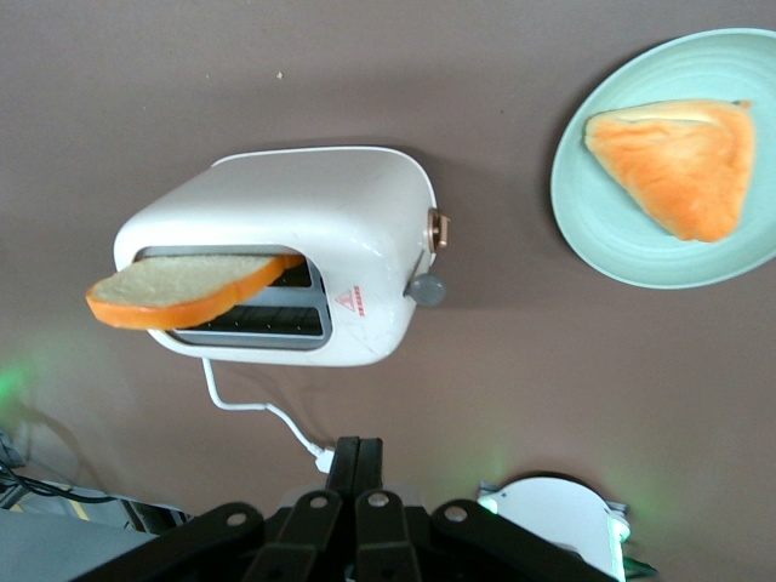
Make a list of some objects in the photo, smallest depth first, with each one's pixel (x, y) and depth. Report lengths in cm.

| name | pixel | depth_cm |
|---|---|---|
| bread slice | [170, 292] | 27.7 |
| bread slice | [689, 165] | 33.2 |
| light blue plate | [595, 216] | 40.5 |

